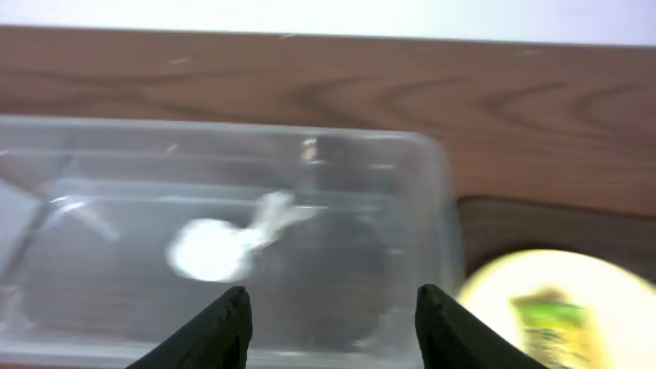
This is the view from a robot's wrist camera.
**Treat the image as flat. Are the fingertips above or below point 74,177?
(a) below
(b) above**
a

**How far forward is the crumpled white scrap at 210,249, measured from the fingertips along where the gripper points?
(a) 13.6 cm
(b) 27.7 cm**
a

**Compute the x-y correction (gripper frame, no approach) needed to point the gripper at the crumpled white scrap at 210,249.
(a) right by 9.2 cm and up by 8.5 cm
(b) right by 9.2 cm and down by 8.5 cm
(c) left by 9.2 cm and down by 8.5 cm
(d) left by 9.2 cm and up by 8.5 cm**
c

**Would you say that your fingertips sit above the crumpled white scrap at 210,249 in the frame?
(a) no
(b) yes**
a

